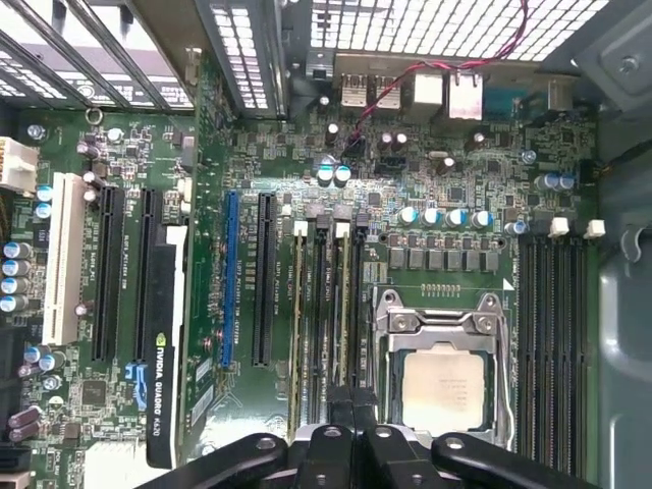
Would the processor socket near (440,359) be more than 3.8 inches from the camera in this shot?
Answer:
yes
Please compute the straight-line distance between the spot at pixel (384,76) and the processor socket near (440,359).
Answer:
approx. 5.9 inches
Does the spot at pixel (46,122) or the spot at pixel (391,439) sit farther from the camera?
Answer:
the spot at pixel (46,122)
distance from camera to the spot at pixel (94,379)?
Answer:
approx. 8.3 inches
